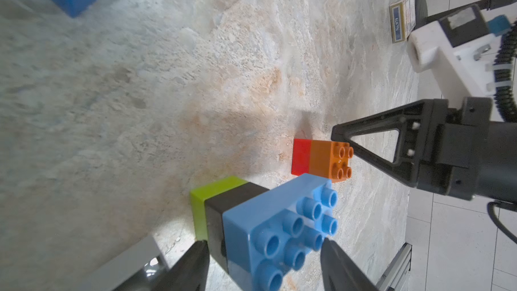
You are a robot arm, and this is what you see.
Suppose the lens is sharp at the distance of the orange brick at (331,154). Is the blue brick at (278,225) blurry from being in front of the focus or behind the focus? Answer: in front of the focus
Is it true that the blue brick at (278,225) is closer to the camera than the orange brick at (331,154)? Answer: yes
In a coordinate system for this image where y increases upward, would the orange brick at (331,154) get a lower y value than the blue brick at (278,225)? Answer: no
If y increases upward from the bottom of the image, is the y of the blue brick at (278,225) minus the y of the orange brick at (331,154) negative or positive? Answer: negative
